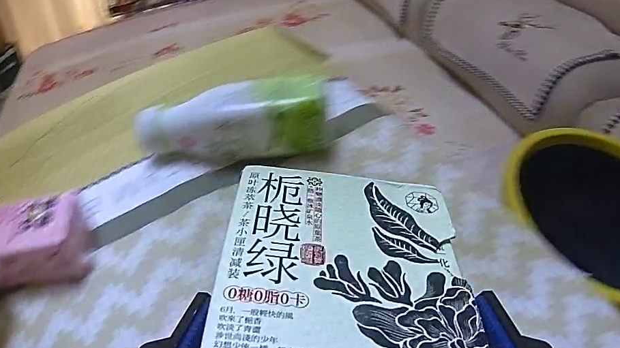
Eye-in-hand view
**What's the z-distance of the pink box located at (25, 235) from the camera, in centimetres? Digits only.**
22.1

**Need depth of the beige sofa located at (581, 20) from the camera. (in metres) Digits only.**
1.149

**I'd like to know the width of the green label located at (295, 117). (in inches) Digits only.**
1.6

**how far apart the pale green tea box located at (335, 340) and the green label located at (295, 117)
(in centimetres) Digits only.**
22.3

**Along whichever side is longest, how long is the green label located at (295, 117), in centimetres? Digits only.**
5.7

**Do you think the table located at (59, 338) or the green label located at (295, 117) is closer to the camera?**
table

